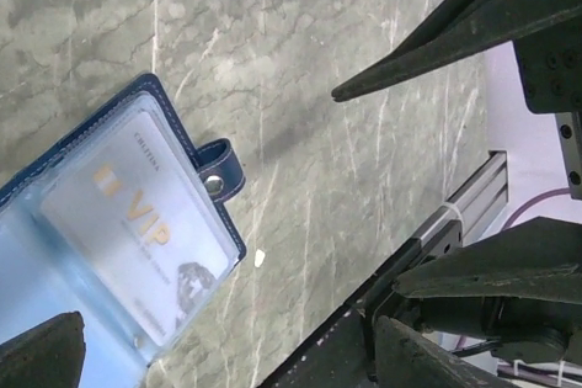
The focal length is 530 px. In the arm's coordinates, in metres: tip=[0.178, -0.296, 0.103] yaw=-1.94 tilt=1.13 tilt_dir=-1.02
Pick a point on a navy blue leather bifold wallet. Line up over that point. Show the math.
Navy blue leather bifold wallet: pixel (103, 238)
Where the gripper would land: (67, 297)
Gap right in the picture ≈ 0.014 m
Gap up in the picture ≈ 0.022 m
Picture right, in the arm's axes = (cos(yaw), sin(yaw)) = (cos(-1.94), sin(-1.94)) = (-0.361, -0.933)
Picture up, in the arm's axes = (-sin(yaw), cos(yaw)) = (0.933, -0.361)
Move = gap right × picture right + gap up × picture up = 0.014 × (-0.361, -0.933) + 0.022 × (0.933, -0.361) = (0.015, -0.021) m
Target = tip + move = (0.178, -0.296) + (0.015, -0.021) = (0.193, -0.317) m
Distance to move = √(0.015² + (-0.021)²) = 0.026 m
Lined up before the move (within 0.02 m)? 0.026 ≥ 0.02, so no
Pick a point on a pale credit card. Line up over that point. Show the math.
Pale credit card: pixel (126, 207)
Where the gripper would land: (67, 297)
Gap right in the picture ≈ 0.023 m
Gap up in the picture ≈ 0.034 m
Picture right, in the arm's axes = (cos(yaw), sin(yaw)) = (cos(-1.94), sin(-1.94)) = (-0.361, -0.933)
Picture up, in the arm's axes = (-sin(yaw), cos(yaw)) = (0.933, -0.361)
Move = gap right × picture right + gap up × picture up = 0.023 × (-0.361, -0.933) + 0.034 × (0.933, -0.361) = (0.023, -0.034) m
Target = tip + move = (0.178, -0.296) + (0.023, -0.034) = (0.201, -0.330) m
Distance to move = √(0.023² + (-0.034)²) = 0.041 m
Lined up before the move (within 0.02 m)? 0.041 ≥ 0.02, so no
